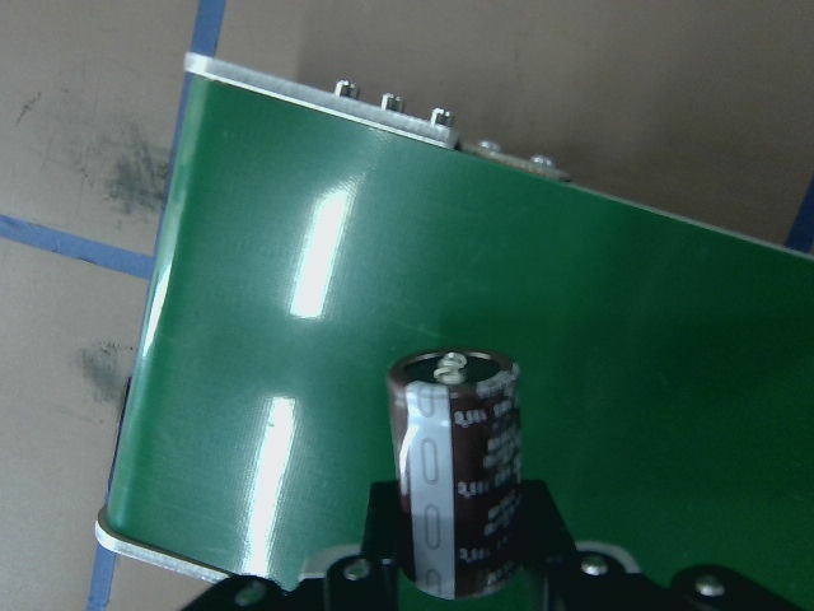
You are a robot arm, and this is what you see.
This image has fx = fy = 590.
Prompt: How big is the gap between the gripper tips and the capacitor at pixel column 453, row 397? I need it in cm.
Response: About 5.7 cm.

